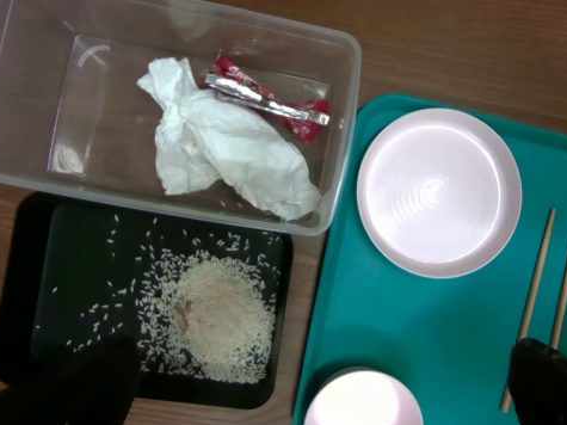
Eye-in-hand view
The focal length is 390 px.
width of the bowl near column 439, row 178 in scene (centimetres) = 18.6
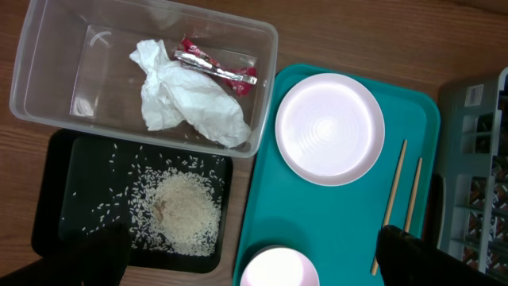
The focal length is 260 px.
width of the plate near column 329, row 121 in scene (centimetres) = 18.6
